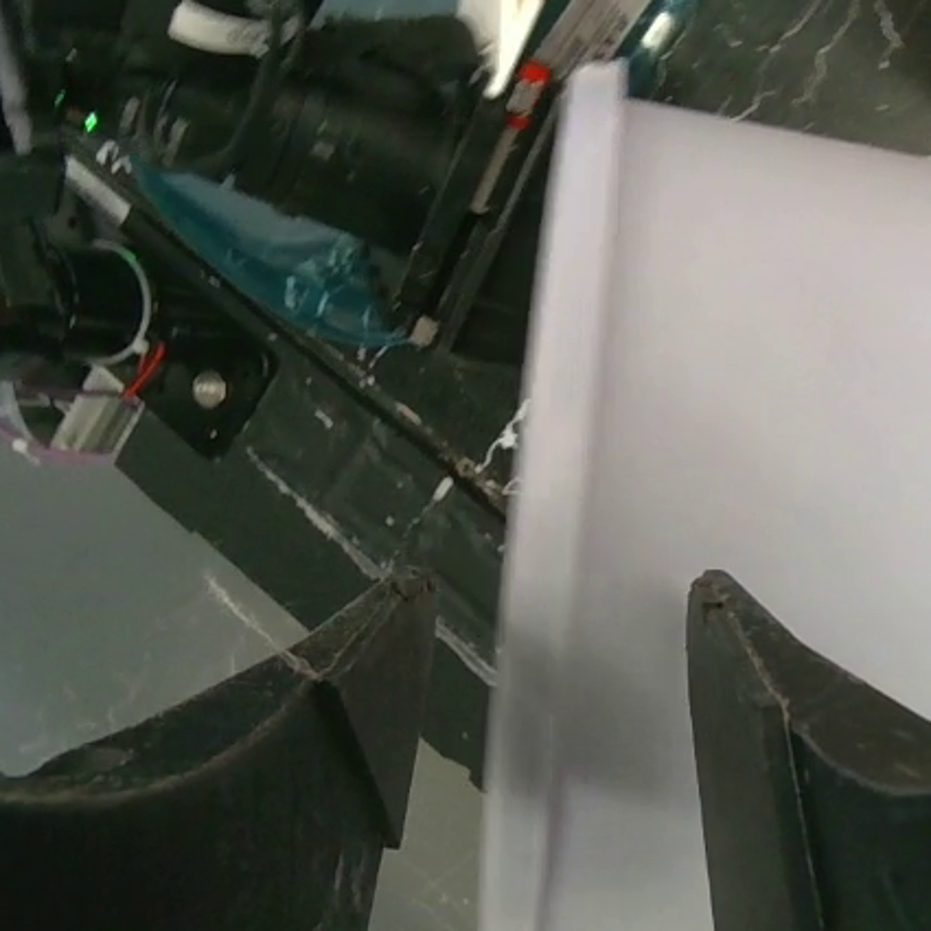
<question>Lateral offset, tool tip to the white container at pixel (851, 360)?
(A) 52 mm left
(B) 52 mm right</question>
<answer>(B)</answer>
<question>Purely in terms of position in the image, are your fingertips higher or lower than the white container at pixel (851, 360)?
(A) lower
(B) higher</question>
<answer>(A)</answer>
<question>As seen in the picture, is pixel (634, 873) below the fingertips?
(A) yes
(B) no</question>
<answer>(A)</answer>
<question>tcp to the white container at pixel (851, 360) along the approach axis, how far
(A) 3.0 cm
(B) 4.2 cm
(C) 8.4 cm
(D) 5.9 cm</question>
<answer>(B)</answer>
